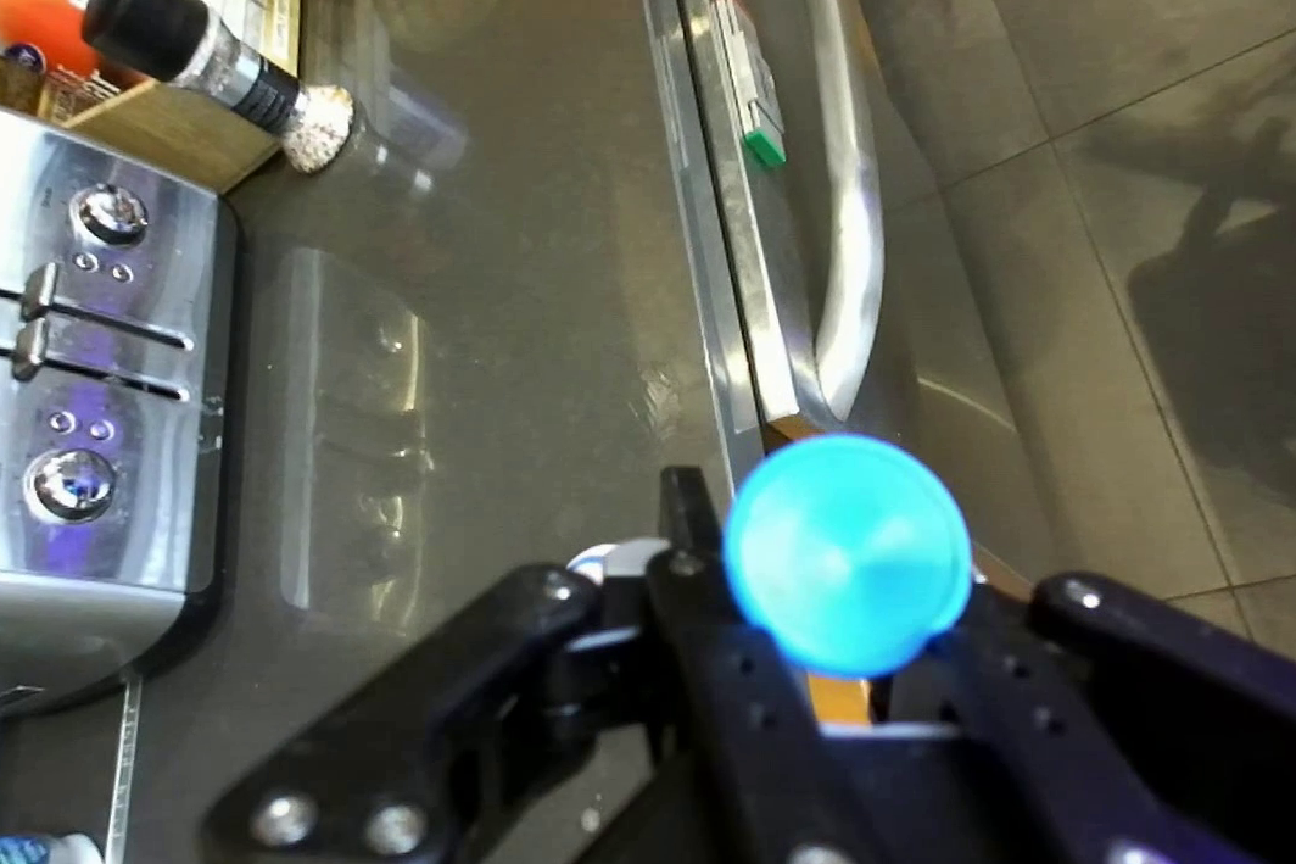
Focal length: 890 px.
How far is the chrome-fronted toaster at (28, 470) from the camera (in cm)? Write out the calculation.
Real span: about 33.8 cm
Endpoints: (28, 118), (28, 708)
Span in the image = 708 - 118 = 590 px
Depth = focal length * real span / span in the image = 890 * 33.8 / 590 = 51.0 cm
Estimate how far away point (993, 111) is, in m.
1.250
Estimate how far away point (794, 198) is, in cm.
46.2
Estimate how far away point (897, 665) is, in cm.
11.3
